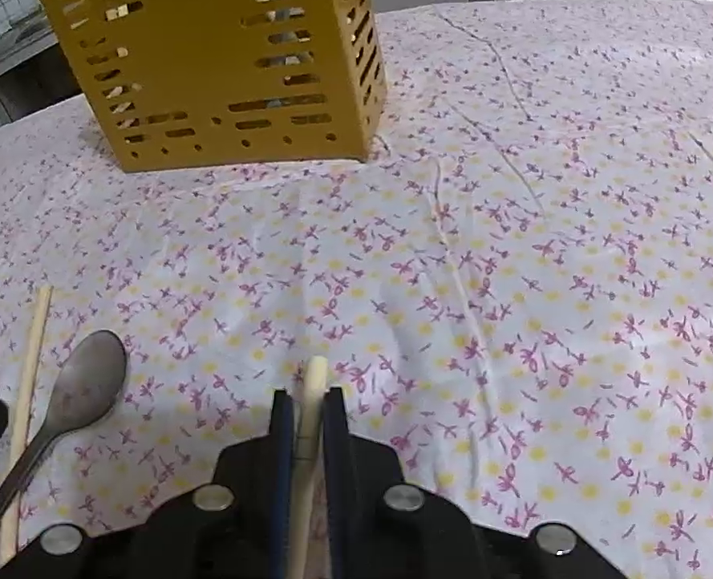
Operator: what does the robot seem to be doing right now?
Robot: The gripper is holding a thin wooden stick, likely a chopstick, maybe to pick it up or put it away.
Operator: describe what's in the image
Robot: A black gripper holds a light wooden stick over a floral cloth, with a metal spoon and another stick on the left and a slotted mustard basket at the back.
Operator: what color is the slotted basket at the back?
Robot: mustard yellow
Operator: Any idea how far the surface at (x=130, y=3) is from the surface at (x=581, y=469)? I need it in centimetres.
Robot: Roughly 25.4 centimetres
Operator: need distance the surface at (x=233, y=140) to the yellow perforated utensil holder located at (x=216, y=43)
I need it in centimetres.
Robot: Roughly 5.4 centimetres
